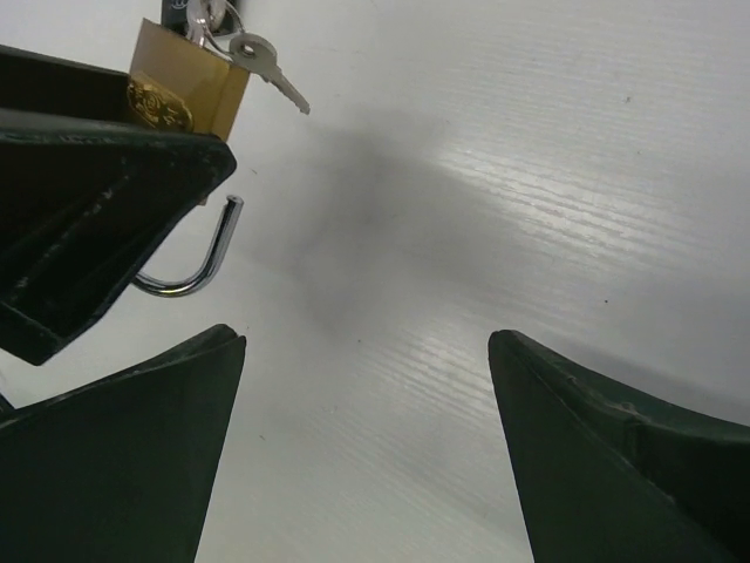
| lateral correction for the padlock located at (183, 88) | left: 2.5 inches |
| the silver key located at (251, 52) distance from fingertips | 4.3 inches |
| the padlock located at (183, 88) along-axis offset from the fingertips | 2.7 inches |
